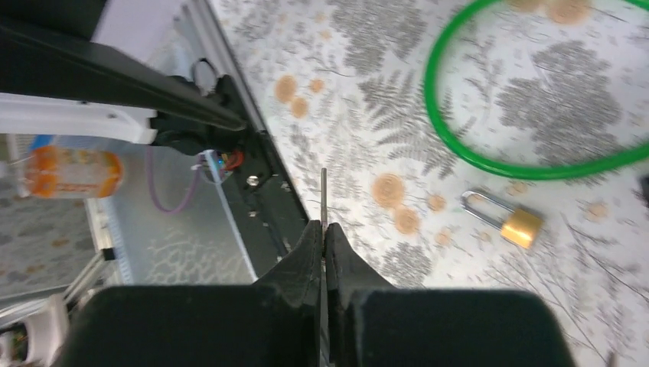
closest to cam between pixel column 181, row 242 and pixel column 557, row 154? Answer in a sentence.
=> Between pixel column 181, row 242 and pixel column 557, row 154, the lens is nearest to pixel column 557, row 154.
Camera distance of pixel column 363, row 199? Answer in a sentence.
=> As far as I can tell, pixel column 363, row 199 is 403 mm from the camera.
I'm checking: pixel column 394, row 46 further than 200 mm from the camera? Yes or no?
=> Yes
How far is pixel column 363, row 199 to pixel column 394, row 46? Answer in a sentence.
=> The distance of pixel column 363, row 199 from pixel column 394, row 46 is about 184 mm.
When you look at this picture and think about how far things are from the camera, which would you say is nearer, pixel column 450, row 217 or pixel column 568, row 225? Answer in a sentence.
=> When pixel column 450, row 217 and pixel column 568, row 225 are compared by distance to the camera, the closer is pixel column 568, row 225.
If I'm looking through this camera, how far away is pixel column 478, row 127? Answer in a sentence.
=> Pixel column 478, row 127 sits 333 mm from the camera.
